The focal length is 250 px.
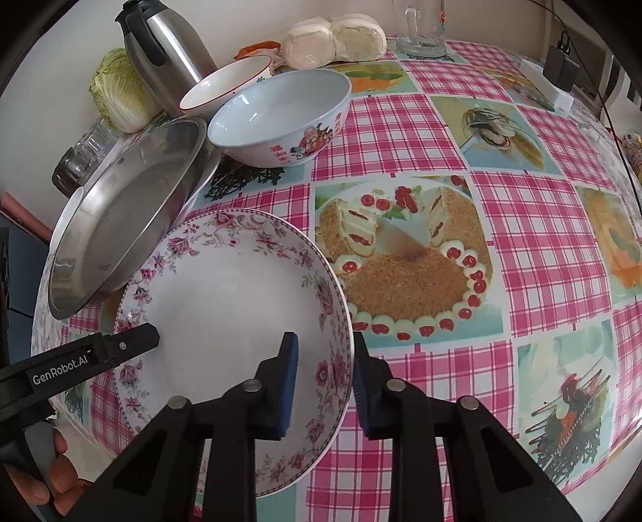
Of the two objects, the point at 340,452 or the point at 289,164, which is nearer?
the point at 340,452

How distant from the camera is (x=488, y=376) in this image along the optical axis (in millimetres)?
107

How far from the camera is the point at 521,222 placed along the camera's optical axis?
5.11 inches

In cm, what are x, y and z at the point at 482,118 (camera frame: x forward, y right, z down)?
(17.0, 16.3, -15.9)

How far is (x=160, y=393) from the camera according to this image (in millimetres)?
138

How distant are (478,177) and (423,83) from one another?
15.8cm

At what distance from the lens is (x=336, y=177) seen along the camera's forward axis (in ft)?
0.574

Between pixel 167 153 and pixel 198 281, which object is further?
pixel 167 153

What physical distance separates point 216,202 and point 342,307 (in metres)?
0.155

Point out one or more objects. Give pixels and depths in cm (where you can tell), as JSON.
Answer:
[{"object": "checkered tablecloth", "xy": [521, 240], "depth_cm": 12.6}, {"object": "red-rimmed bowl", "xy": [225, 86], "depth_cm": 22.7}, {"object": "charger", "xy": [562, 68]}, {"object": "floral plate", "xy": [225, 304], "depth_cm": 15.5}, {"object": "blue-white bowl", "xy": [280, 117], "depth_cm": 18.2}, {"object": "glass mug", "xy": [421, 31]}]

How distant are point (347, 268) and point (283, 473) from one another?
122 mm

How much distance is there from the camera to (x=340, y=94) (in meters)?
0.148

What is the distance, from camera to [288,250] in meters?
0.142

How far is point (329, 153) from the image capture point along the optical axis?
18.8 centimetres

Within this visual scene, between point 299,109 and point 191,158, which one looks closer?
point 191,158

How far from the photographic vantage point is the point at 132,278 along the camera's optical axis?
0.497 ft

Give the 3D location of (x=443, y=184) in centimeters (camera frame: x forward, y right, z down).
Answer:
(15.3, 8.9, -6.6)
